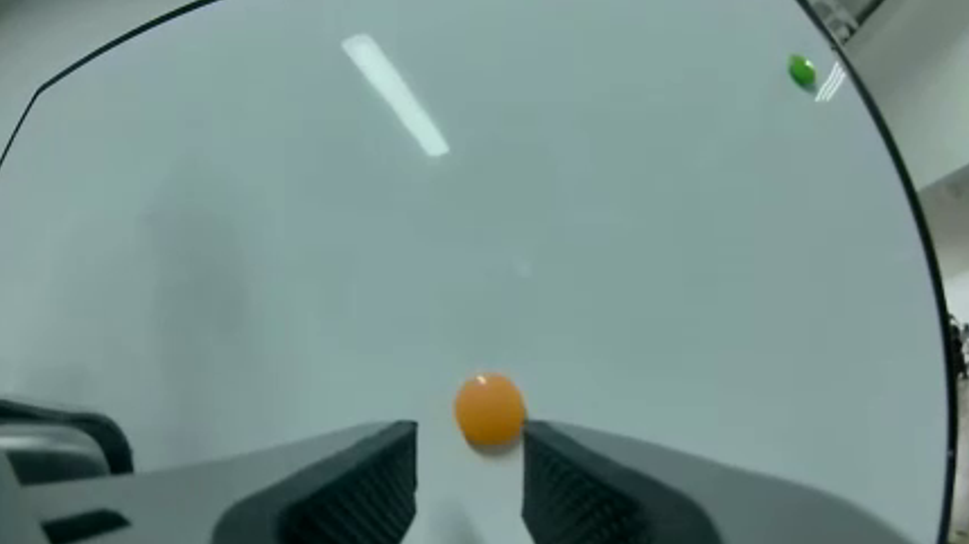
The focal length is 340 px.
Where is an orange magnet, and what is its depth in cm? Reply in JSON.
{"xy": [489, 411], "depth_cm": 13.7}
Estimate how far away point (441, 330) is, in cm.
15.3
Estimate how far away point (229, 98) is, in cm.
21.6
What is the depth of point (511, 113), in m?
0.191
